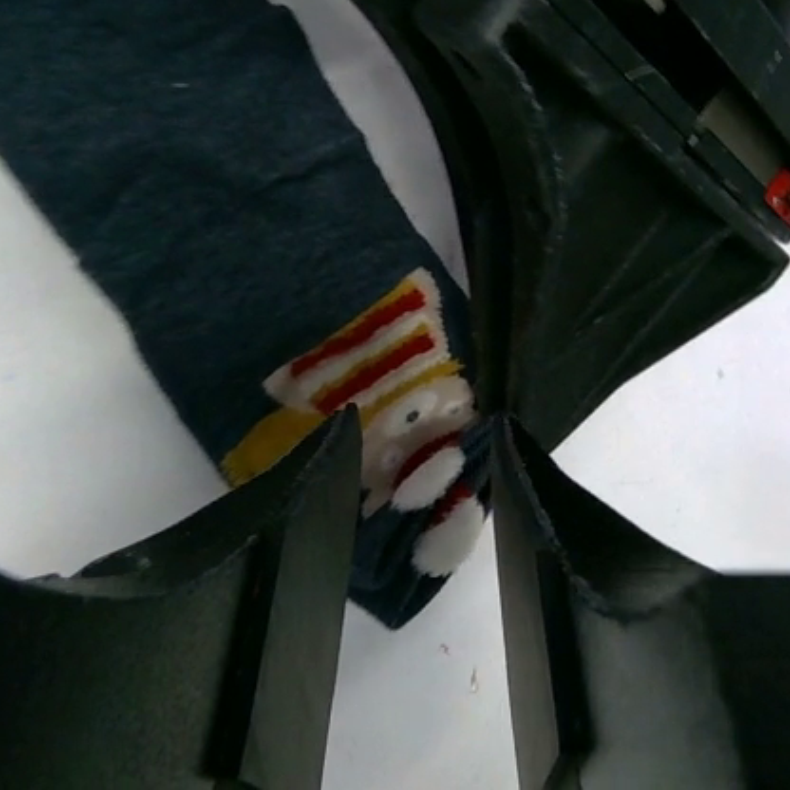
lateral correction for the navy sock located at (90, 16)	Left 0.08 meters.
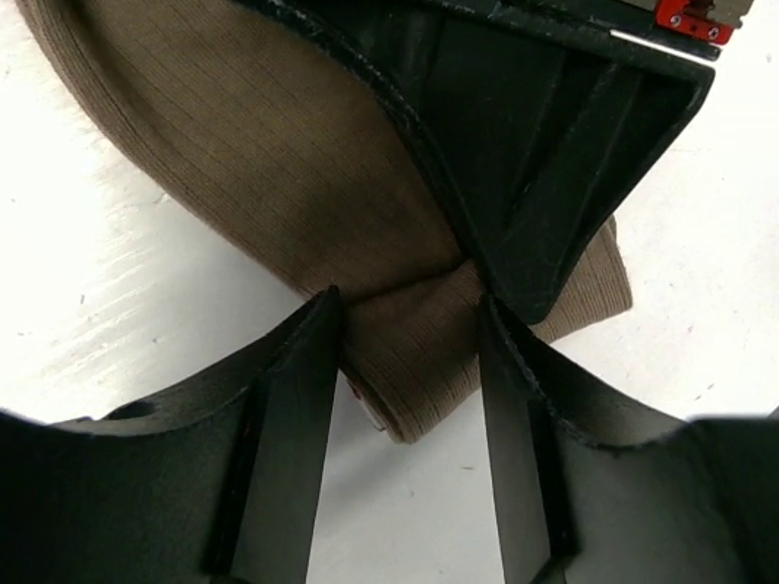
lateral correction for the brown sock located at (262, 136)	Left 0.04 meters.
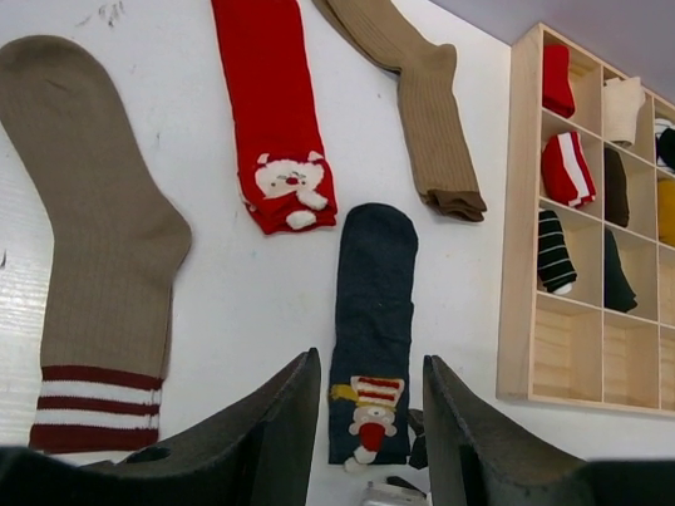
lateral correction for the brown sock located at (122, 241)	Left 0.20 meters.
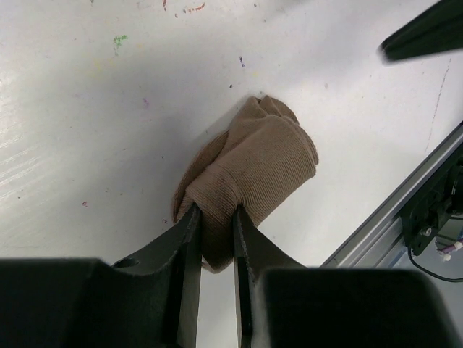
lateral correction for the brown sock located at (255, 164)	Right 0.02 meters.
